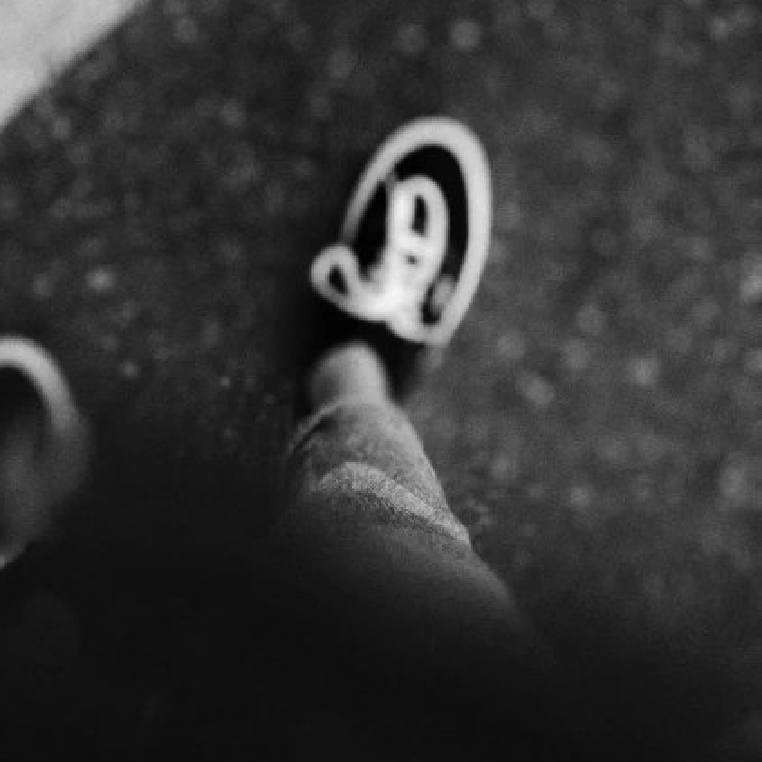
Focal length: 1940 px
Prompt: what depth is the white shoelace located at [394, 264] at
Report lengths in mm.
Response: ~1345 millimetres

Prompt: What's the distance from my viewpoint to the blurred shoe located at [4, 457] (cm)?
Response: ~136.3 centimetres

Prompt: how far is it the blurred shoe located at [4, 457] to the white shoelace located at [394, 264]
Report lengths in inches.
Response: ~12.0 inches

